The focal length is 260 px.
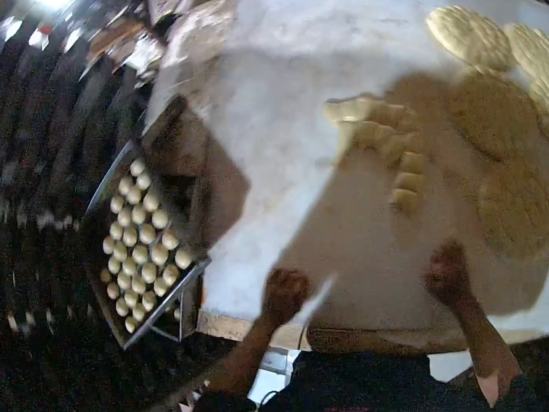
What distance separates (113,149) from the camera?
0.67 meters

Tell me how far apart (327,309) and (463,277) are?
295mm

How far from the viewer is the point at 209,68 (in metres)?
0.72

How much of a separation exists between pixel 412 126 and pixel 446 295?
361 millimetres

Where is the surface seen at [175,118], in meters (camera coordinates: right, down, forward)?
(-0.314, -0.271, 0.722)

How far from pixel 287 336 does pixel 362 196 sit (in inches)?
13.85

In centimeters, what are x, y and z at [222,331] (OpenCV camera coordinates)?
(-14.0, 32.0, 59.0)

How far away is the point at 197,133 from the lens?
679 millimetres

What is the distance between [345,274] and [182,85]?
0.74 meters

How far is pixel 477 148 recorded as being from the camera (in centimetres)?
41.1

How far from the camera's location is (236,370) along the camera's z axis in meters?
0.46

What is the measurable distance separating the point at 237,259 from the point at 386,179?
1.240 feet

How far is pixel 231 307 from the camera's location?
0.56 m

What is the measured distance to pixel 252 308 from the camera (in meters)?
0.55

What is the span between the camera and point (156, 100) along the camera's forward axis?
764 mm

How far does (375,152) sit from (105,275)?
0.80 m

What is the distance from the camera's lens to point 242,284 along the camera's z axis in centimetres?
56.5

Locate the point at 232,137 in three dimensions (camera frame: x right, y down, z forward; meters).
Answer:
(-0.110, -0.177, 0.640)
